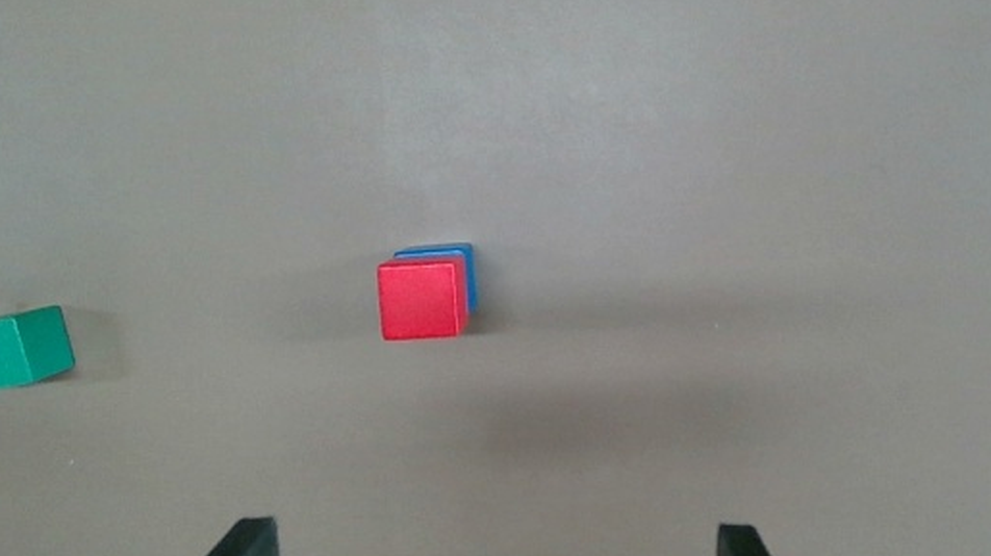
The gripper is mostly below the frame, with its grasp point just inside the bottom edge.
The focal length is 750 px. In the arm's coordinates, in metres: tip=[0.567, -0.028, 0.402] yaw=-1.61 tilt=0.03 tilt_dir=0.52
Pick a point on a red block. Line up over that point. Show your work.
Red block: pixel (422, 293)
Going straight down, the gripper lands at: (542, 298)
Offset right in the picture ≈ -0.073 m
Offset up in the picture ≈ 0.017 m
Picture right, in the arm's axes = (cos(yaw), sin(yaw)) = (cos(-1.61), sin(-1.61)) = (-0.039, -0.999)
Picture up, in the arm's axes = (-sin(yaw), cos(yaw)) = (0.999, -0.039)
Move = offset right · picture right + offset up · picture up = -0.073 · (-0.039, -0.999) + 0.017 · (0.999, -0.039) = (0.020, 0.072) m
New position = tip + move = (0.567, -0.028) + (0.020, 0.072) = (0.587, 0.044) m
Length of the move = √(0.020² + 0.072²) = 0.075 m
Lined up to begin with (within 0.02 m)? 0.075 ≥ 0.02, so no
